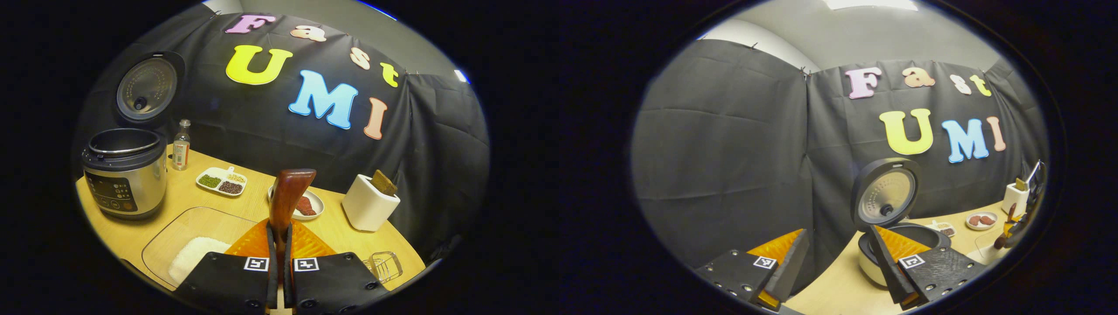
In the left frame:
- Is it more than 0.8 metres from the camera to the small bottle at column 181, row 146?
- nope
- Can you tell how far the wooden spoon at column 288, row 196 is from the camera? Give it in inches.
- 3.9 inches
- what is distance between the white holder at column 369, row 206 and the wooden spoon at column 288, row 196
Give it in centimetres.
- 39.8 centimetres
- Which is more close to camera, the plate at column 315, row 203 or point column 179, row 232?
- point column 179, row 232
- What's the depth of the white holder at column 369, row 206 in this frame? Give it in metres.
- 0.356 metres
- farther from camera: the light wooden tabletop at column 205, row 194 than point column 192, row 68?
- nope
